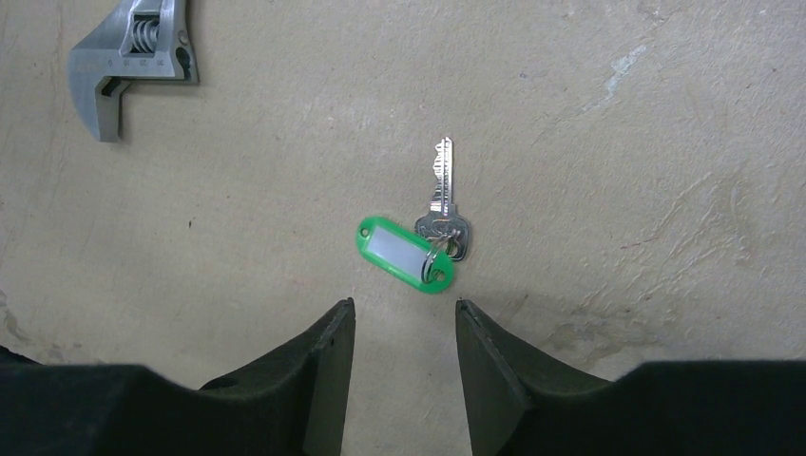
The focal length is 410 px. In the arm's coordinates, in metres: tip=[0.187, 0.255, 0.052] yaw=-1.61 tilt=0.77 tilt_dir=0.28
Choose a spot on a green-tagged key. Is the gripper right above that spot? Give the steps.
Green-tagged key: at (398, 251)
Going straight down, the gripper lands at: (429, 285)
Error right in the image ≈ -0.014 m
Error up in the image ≈ 0.015 m
Image right, in the arm's axes = (cos(yaw), sin(yaw)) = (cos(-1.61), sin(-1.61)) = (-0.039, -0.999)
Image up, in the arm's axes = (-sin(yaw), cos(yaw)) = (0.999, -0.039)
Move = error right × image right + error up × image up = -0.014 × (-0.039, -0.999) + 0.015 × (0.999, -0.039) = (0.016, 0.013) m
Goal = tip + move = (0.187, 0.255) + (0.016, 0.013) = (0.203, 0.268) m
Distance to move = √(0.016² + 0.013²) = 0.021 m
Lined up (within 0.02 m)? 0.021 ≥ 0.02, so no
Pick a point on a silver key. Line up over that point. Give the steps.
Silver key: at (440, 222)
Going straight down, the gripper lands at: (429, 285)
Error right in the image ≈ 0.005 m
Error up in the image ≈ 0.028 m
Image right, in the arm's axes = (cos(yaw), sin(yaw)) = (cos(-1.61), sin(-1.61)) = (-0.039, -0.999)
Image up, in the arm's axes = (-sin(yaw), cos(yaw)) = (0.999, -0.039)
Move = error right × image right + error up × image up = 0.005 × (-0.039, -0.999) + 0.028 × (0.999, -0.039) = (0.028, -0.006) m
Goal = tip + move = (0.187, 0.255) + (0.028, -0.006) = (0.215, 0.249) m
Distance to move = √(0.028² + (-0.006)²) = 0.029 m
Lined up before the move (within 0.02 m)? 0.029 ≥ 0.02, so no
